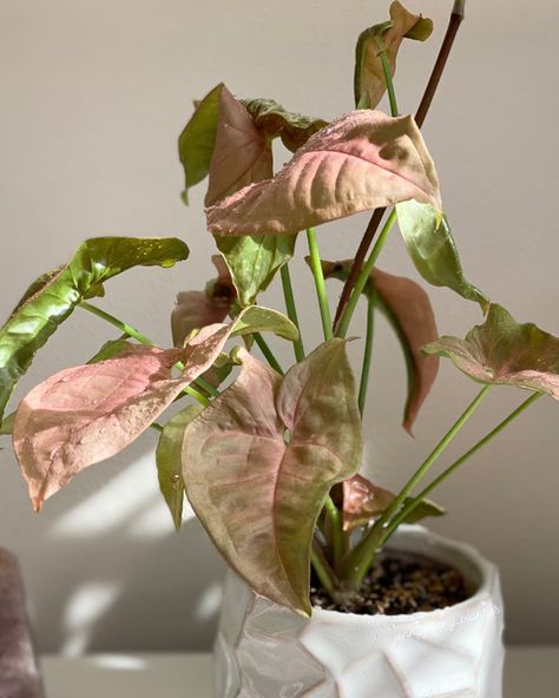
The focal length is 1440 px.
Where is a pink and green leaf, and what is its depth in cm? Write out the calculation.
Position in the image: (114, 401)
Endpoints: (18, 458), (275, 311)
Apparent size = sqrt((275 - 18)^2 + (458 - 311)^2) = 296 px
Physical size: about 11.3 cm
Distance = focal length * physical size / apparent size = 1440 * 11.3 / 296 = 55.0 cm
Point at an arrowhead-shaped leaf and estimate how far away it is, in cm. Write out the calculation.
Position in the image: (273, 467)
Endpoints: (247, 580), (322, 344)
Apparent size = sqrt((322 - 247)^2 + (580 - 344)^2) = 248 px
Physical size: about 9.7 cm
Distance = focal length * physical size / apparent size = 1440 * 9.7 / 248 = 56.3 cm
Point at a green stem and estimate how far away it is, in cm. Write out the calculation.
Position in the image: (381, 525)
Endpoints: (348, 579), (485, 386)
Apparent size = sqrt((485 - 348)^2 + (579 - 386)^2) = 237 px
Physical size: about 11.4 cm
Distance = focal length * physical size / apparent size = 1440 * 11.4 / 237 = 69.3 cm
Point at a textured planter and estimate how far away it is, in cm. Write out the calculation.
Position in the image: (367, 641)
Endpoints: (216, 658), (501, 627)
Apparent size = sqrt((501 - 216)^2 + (658 - 627)^2) = 287 px
Physical size: about 12.9 cm
Distance = focal length * physical size / apparent size = 1440 * 12.9 / 287 = 64.7 cm
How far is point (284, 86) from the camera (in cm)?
82.4
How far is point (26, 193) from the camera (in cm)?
84.1
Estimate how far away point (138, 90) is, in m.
0.83
